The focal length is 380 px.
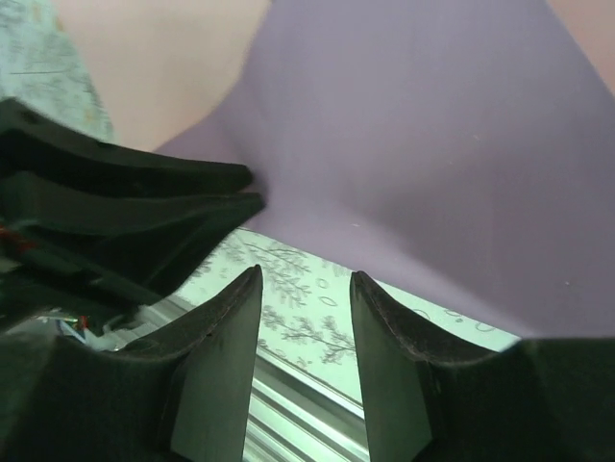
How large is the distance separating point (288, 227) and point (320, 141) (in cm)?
5.6

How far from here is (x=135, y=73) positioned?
274 millimetres

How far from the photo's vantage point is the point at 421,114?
0.17 m

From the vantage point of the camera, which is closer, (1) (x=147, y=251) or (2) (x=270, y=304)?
(1) (x=147, y=251)

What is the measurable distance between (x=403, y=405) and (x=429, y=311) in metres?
0.13

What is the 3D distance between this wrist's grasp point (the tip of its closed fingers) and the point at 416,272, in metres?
0.07

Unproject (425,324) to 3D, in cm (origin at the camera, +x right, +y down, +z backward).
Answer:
(2.8, 2.3, -9.1)

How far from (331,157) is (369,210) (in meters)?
0.03

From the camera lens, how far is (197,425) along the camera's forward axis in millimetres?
66

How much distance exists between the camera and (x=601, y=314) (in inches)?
5.70

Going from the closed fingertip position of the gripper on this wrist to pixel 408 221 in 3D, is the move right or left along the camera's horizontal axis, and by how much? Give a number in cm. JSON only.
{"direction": "right", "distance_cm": 4.9}

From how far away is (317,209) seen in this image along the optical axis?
210 mm

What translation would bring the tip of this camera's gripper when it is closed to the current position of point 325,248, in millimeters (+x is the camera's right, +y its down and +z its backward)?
(11, -8, -65)

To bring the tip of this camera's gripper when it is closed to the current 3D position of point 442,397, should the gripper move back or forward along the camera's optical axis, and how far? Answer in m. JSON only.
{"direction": "back", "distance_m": 0.098}

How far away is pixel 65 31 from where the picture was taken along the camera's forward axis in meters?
0.31

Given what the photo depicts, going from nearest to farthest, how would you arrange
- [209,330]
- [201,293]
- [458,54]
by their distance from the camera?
[209,330] < [458,54] < [201,293]

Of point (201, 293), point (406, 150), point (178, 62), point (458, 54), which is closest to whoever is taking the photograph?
point (458, 54)

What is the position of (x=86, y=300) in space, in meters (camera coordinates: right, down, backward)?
(-0.101, 0.032, -0.171)

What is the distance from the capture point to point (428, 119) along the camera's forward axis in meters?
0.16

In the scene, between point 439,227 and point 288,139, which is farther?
point 288,139

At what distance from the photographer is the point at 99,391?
0.135ft

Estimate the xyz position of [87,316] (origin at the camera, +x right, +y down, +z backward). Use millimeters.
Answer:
(-106, 42, -180)

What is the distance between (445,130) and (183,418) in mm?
146

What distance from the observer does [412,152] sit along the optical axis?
0.17m

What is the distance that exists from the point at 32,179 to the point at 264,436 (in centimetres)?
25.4

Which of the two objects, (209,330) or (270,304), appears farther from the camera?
(270,304)

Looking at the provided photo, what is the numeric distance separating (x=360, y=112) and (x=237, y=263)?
0.447 feet
